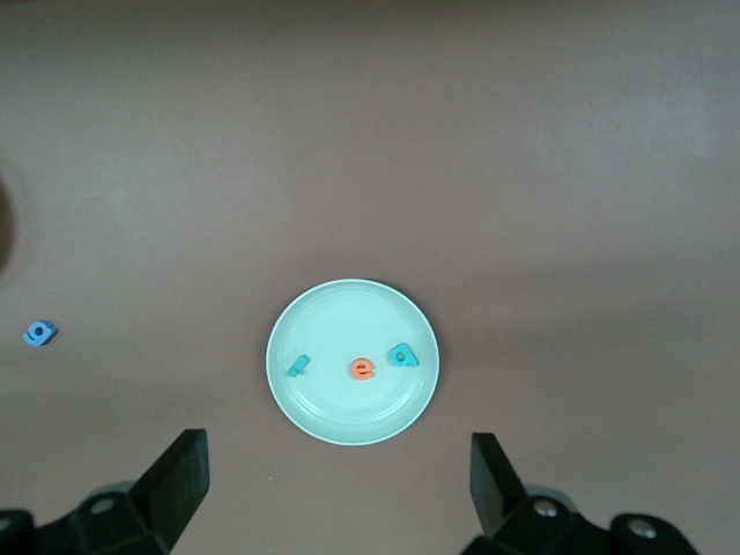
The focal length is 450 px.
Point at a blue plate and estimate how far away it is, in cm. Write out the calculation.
Position in the image: (345, 320)
Endpoints: (266, 361), (438, 361)
Size in the image = 438 − 266 = 172 px
Actual size ≈ 19.9 cm
Distance from the camera = focal length × actual size ÷ size in the image = 450 × 19.9 ÷ 172 = 52.1 cm
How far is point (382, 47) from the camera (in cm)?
48.8
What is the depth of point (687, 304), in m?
0.52
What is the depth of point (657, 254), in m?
0.52
